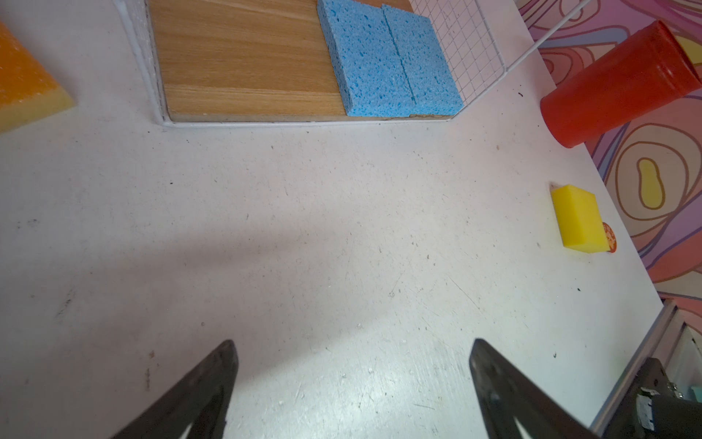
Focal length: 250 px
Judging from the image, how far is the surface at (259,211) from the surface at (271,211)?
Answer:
distance from the surface at (259,211) to the surface at (271,211) is roughly 0.8 cm
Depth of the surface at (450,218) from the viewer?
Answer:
The surface at (450,218) has a depth from the camera of 26.6 cm.
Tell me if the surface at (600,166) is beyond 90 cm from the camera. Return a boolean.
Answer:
false
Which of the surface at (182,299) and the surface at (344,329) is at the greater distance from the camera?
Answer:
Of the surface at (182,299) and the surface at (344,329), the more distant from the viewpoint is the surface at (344,329).
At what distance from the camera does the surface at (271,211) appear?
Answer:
The camera is separated from the surface at (271,211) by 18.3 cm.
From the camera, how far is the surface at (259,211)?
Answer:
The depth of the surface at (259,211) is 17.9 cm.
